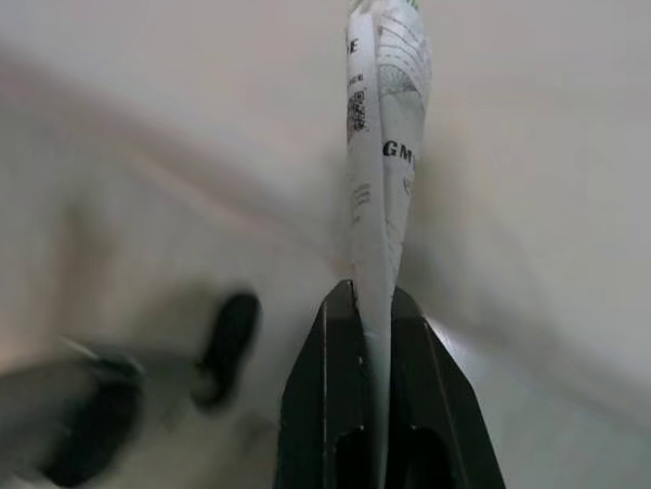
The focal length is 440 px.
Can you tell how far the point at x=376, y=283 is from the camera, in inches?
3.1 inches
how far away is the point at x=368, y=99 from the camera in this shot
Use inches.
4.0 inches
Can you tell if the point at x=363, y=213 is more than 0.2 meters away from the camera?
no
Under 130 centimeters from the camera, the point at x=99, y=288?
yes
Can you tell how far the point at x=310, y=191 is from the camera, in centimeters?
20.3 centimeters
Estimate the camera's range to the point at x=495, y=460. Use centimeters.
6.2 centimeters
